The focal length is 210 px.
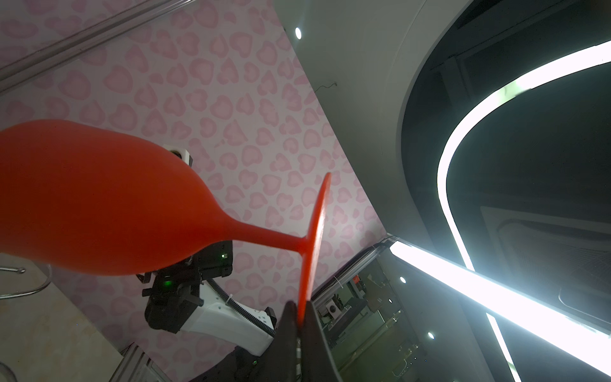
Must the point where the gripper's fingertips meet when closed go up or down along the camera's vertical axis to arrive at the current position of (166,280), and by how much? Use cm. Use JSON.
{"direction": "down", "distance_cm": 7.3}

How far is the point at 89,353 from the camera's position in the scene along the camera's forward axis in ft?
1.790

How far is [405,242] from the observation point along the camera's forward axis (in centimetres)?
76.3

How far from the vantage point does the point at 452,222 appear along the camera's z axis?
2.117 meters

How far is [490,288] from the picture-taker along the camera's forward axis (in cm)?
49.4

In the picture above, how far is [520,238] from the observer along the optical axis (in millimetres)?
1708

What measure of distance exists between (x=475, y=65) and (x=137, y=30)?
2.203 metres

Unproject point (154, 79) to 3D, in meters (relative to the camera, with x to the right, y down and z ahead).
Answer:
(-0.427, -0.313, 0.639)

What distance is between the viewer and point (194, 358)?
2.430ft

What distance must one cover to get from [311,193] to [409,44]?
1.429 metres

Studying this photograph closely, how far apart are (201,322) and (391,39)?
1.988m

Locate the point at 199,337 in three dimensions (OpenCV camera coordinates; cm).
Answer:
(-34.0, 47.4, 74.0)

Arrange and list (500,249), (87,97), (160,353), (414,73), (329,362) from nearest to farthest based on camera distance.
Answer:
(329,362) < (87,97) < (160,353) < (414,73) < (500,249)

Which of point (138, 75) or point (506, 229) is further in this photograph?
point (506, 229)

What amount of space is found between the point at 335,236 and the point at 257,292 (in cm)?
35.1

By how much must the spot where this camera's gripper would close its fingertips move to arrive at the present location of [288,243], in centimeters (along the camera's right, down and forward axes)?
(-0.3, -2.8, 0.6)

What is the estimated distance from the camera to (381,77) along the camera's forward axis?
6.184ft

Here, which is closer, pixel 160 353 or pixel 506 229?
pixel 160 353

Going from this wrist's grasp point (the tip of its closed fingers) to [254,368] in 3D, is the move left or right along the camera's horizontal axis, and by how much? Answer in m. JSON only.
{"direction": "left", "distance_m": 0.082}

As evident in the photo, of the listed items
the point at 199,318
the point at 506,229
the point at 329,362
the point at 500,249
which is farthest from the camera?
the point at 500,249

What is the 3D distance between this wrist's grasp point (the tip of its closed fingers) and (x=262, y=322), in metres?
0.389

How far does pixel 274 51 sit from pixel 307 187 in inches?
17.93

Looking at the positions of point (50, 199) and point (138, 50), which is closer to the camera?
point (50, 199)

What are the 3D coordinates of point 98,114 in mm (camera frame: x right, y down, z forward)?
(-569, -206, 610)

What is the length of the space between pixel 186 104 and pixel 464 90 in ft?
7.208

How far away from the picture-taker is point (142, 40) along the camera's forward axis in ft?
2.030

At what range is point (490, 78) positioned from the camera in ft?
5.419
